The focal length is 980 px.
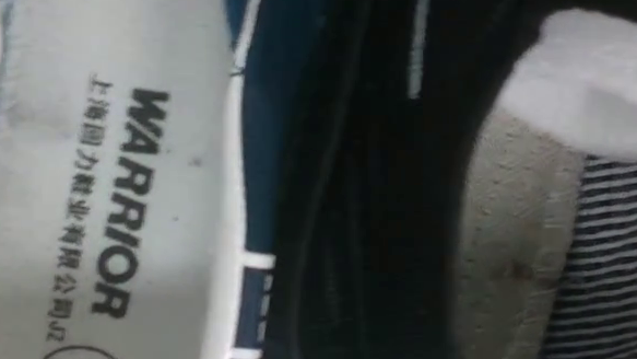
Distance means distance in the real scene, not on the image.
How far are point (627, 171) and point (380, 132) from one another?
0.224 ft

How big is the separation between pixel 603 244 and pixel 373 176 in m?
0.07

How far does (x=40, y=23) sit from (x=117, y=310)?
0.07m

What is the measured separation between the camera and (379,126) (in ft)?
0.68

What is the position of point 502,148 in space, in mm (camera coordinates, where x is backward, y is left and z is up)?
(-238, -44, 7)

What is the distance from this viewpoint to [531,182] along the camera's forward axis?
0.24 meters

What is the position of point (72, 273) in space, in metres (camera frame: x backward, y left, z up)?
(-0.217, 0.055, -0.021)

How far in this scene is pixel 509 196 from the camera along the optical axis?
240 millimetres

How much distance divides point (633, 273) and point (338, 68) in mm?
83

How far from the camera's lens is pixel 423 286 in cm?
19.4

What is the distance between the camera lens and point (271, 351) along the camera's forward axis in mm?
228

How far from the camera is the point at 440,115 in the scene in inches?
7.49

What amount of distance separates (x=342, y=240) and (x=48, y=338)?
0.226ft

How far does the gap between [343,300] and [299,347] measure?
1.9cm

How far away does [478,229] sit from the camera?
0.781 feet

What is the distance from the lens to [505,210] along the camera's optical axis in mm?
240

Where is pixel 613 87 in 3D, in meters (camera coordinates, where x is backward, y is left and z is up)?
(-0.197, -0.058, 0.018)

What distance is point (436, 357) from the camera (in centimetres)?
19.4
